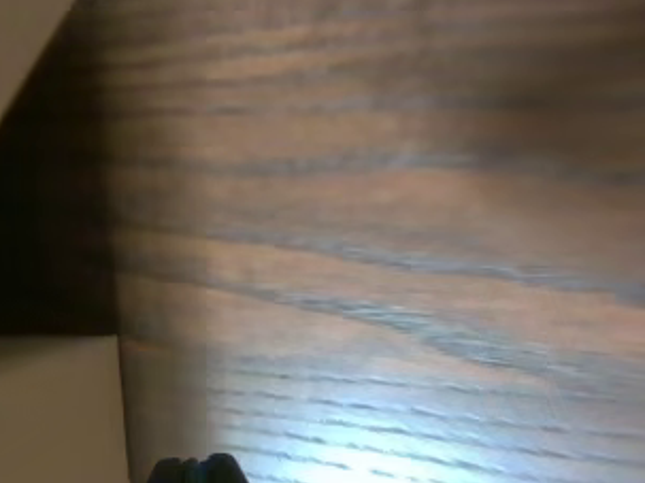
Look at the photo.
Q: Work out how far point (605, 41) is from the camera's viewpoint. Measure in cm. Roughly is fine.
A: 16
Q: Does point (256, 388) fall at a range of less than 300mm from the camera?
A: yes
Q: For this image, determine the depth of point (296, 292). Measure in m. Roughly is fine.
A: 0.18
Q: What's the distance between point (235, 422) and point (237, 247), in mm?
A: 49
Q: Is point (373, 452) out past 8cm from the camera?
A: yes
